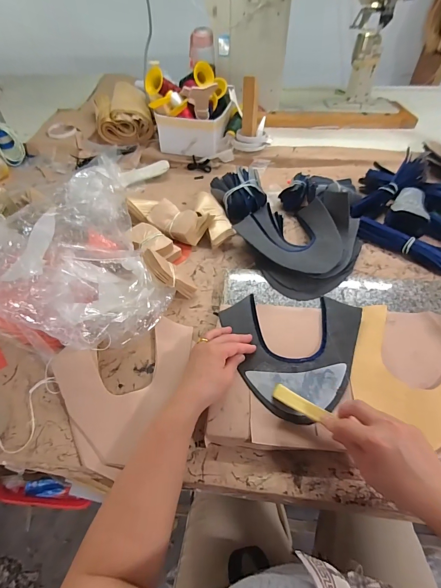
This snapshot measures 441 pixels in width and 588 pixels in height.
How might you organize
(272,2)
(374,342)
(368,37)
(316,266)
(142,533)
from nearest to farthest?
(142,533), (374,342), (316,266), (272,2), (368,37)

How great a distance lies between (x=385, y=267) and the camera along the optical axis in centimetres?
60.5

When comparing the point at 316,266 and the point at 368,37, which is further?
the point at 368,37

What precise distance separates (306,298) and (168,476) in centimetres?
34.7

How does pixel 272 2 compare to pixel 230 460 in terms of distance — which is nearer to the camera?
pixel 230 460

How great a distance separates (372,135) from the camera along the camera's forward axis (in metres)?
0.909

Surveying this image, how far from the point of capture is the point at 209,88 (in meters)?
0.702

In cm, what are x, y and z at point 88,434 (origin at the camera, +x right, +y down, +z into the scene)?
(-17.8, 18.9, 41.3)

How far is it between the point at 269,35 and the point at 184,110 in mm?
325

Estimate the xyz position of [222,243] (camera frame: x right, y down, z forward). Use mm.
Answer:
(4, -107, 653)

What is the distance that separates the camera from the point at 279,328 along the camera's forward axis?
500 millimetres

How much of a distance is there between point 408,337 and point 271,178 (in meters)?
0.515

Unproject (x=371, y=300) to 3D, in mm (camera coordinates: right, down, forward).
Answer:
(262, 11, 533)

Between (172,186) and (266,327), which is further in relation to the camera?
(172,186)

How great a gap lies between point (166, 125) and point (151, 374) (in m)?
0.618

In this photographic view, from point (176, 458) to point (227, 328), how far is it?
199mm

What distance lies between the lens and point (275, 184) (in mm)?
781

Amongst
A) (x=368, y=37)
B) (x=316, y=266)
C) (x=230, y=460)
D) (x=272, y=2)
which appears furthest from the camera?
(x=368, y=37)

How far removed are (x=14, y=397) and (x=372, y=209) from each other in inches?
30.07

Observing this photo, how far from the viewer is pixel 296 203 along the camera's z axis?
69.1 centimetres

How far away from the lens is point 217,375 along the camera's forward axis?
0.407 metres

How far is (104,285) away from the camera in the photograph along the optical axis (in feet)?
1.720

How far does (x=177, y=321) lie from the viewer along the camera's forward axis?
53.6 cm
